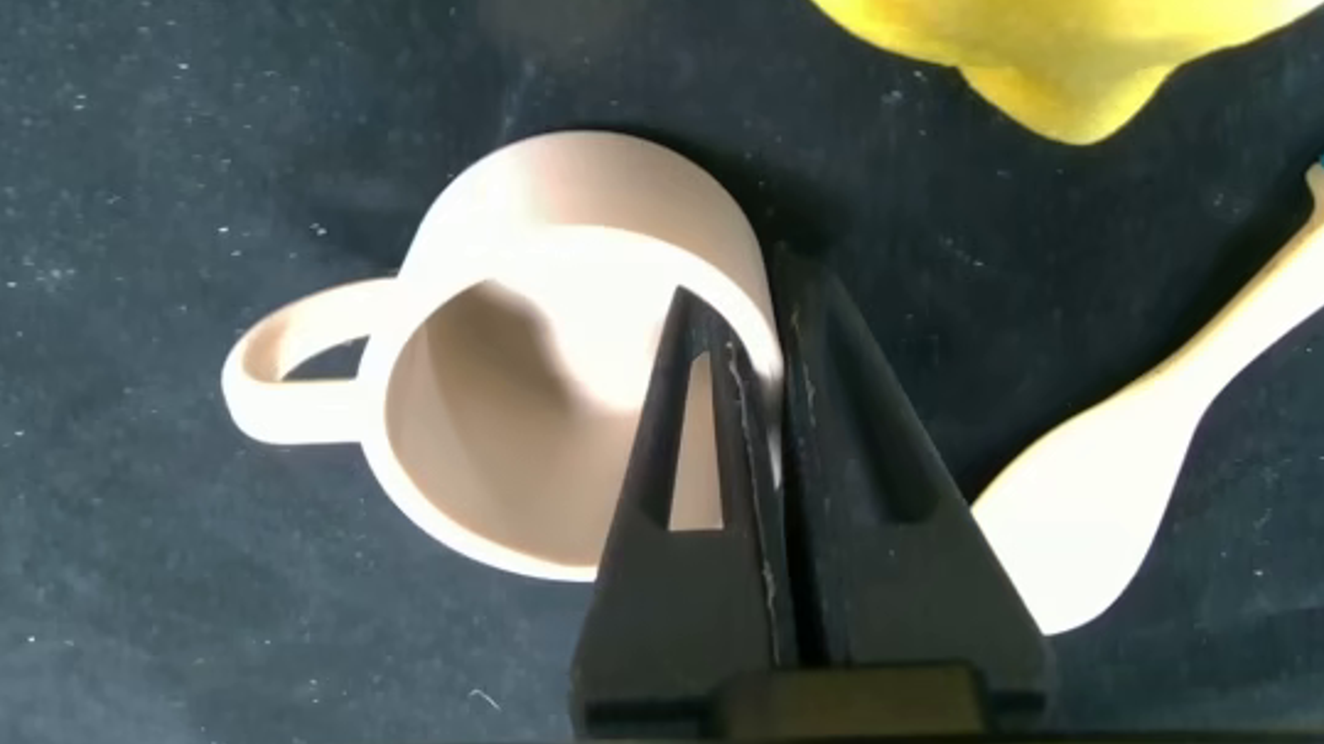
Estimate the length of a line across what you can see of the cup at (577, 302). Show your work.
True size ~ 6.5 cm
Endpoints: (384, 488), (708, 177)
Size in pixels = sqrt((708 - 384)**2 + (488 - 177)**2) = 449 px
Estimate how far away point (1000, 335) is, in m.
0.137
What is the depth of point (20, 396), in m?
0.143
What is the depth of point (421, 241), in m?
0.113
